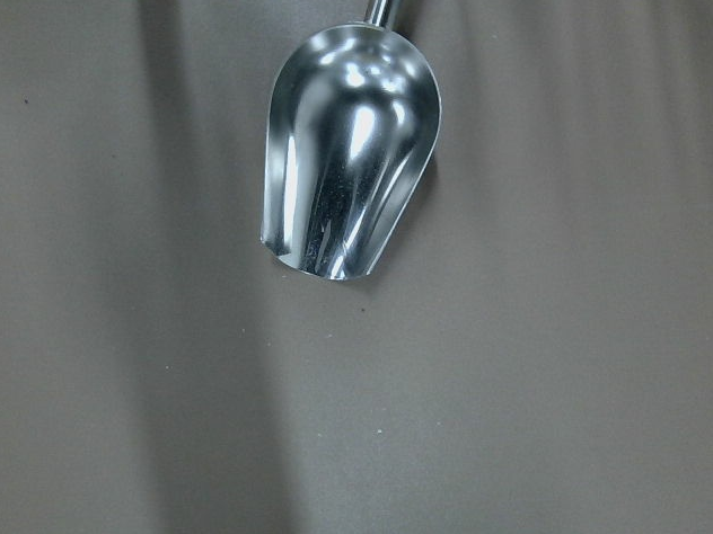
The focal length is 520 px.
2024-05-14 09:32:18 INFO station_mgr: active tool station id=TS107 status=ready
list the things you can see Just a metal scoop on a plain surface with a few small specks.
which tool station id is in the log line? TS107
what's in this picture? A shiny metal scoop lies on a plain grey-brown surface, with its handle running off the top edge.
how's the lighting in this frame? Dim overall, with bright reflections and soft shadows.
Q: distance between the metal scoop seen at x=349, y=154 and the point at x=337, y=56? 5.4 cm.
